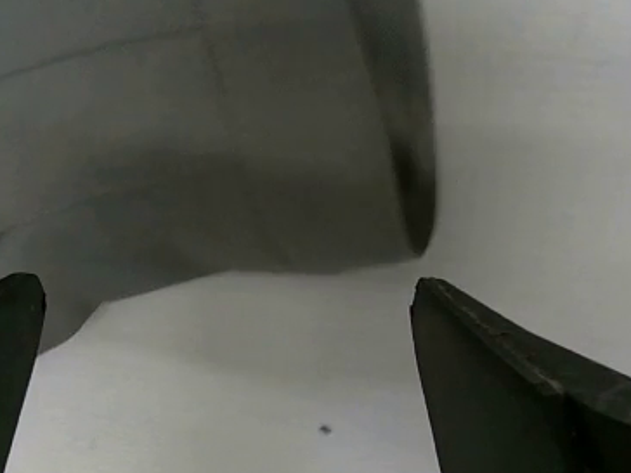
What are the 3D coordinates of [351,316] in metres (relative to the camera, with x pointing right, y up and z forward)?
(0.012, -0.027, 0.233)

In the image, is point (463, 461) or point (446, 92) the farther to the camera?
point (446, 92)

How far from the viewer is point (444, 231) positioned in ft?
0.697

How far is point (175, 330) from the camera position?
251mm

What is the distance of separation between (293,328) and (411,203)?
64mm

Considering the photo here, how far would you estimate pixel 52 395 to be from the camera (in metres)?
0.280

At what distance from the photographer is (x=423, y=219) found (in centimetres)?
21.2

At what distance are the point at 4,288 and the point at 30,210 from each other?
116 millimetres

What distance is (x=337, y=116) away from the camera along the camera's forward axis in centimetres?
20.0

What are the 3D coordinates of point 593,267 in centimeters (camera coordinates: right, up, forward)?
(8.2, -0.9, 21.0)

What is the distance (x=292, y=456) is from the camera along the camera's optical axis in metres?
0.270

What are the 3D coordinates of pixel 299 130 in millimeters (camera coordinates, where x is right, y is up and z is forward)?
(-5, 32, 204)

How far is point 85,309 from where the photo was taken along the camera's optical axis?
254 millimetres

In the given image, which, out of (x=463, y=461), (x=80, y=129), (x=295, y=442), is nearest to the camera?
(x=463, y=461)

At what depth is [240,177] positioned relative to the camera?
21.5 centimetres

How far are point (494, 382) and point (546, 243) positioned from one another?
11.6 centimetres

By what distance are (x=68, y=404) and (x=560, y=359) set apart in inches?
9.27

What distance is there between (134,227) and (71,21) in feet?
0.236

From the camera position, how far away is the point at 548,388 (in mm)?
88

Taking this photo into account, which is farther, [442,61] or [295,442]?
[295,442]

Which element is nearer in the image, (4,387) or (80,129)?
(4,387)

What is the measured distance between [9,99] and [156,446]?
0.155 meters

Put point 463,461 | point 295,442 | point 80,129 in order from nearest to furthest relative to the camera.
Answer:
point 463,461 → point 80,129 → point 295,442
